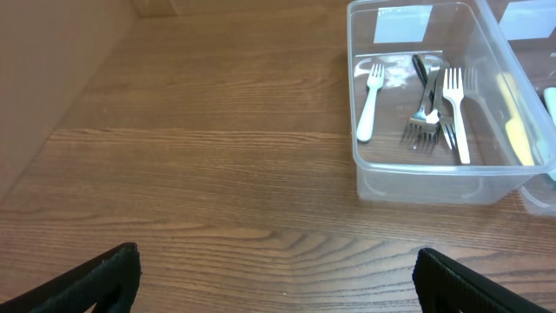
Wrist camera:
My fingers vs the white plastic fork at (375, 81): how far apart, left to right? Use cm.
Right by 15.8 centimeters.

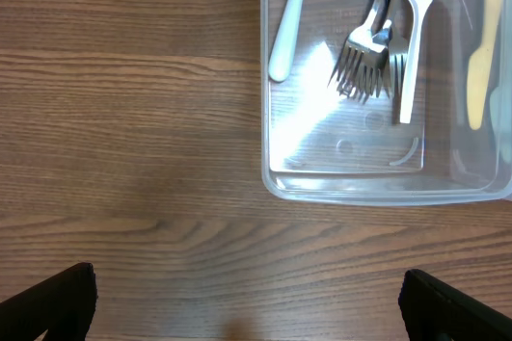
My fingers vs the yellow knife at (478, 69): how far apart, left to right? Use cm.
Right by 22.9 centimeters.

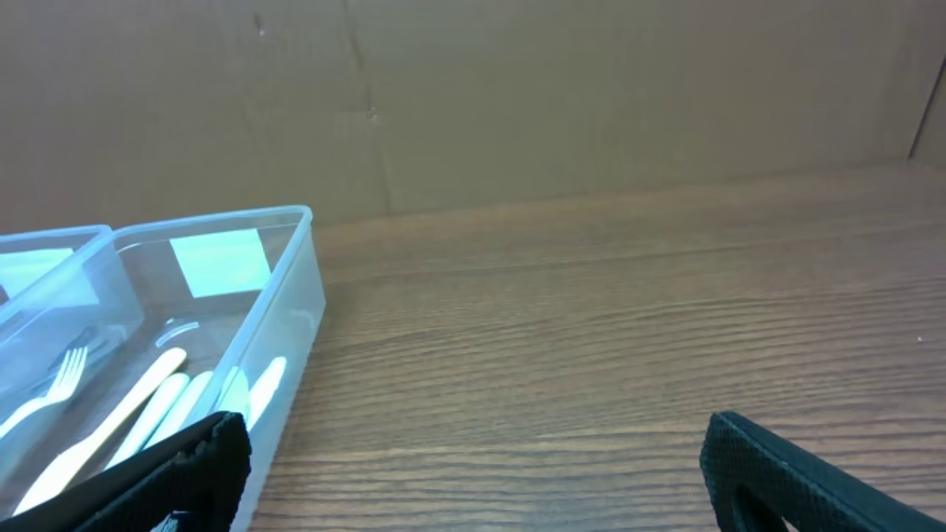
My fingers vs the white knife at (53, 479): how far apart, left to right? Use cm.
Left by 26.9 centimeters.

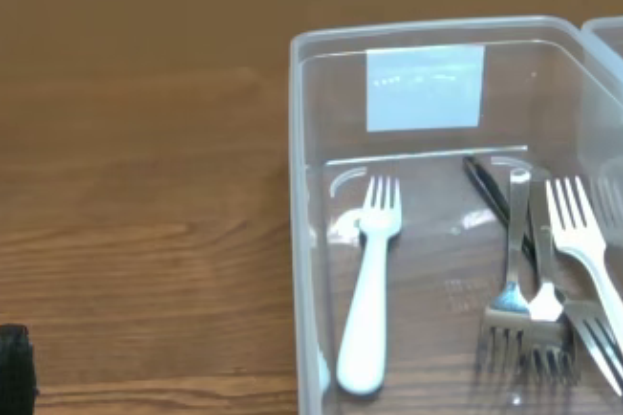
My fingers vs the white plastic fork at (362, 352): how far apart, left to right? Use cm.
Right by 1.1 centimeters.

